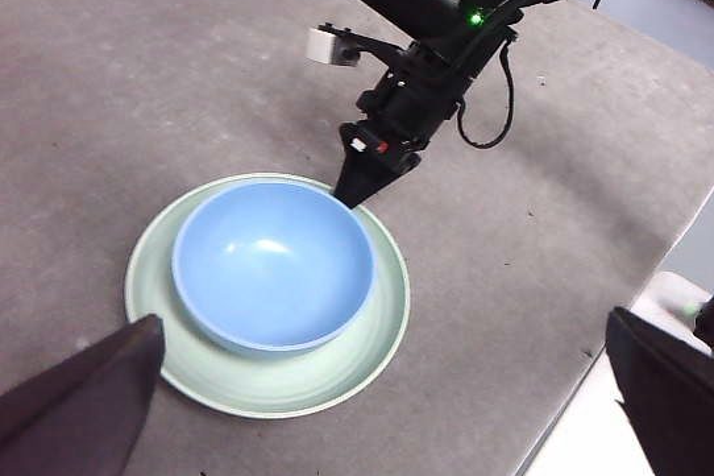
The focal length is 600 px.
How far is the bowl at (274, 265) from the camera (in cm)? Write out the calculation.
Physical size ≈ 14.9 cm
Edge pixels: (173, 267), (373, 267)
Size in pixels = 373 - 173 = 200 px
Distance = focal length × physical size / size in pixels = 600 × 14.9 / 200 = 44.7 cm
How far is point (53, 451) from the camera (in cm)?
8.8
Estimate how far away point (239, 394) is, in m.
0.412
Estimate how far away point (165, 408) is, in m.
0.412
